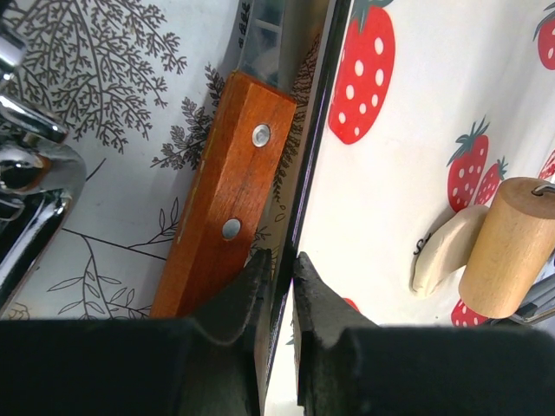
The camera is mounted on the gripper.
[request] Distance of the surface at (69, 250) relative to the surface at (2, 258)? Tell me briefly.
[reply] About 0.7 inches, straight-line.
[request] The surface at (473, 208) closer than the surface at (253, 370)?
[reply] no
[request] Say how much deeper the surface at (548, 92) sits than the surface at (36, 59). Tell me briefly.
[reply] by 7.5 inches
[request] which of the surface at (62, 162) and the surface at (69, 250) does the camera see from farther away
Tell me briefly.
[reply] The farther one is the surface at (69, 250).
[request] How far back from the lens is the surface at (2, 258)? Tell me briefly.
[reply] 3.4 inches, roughly.
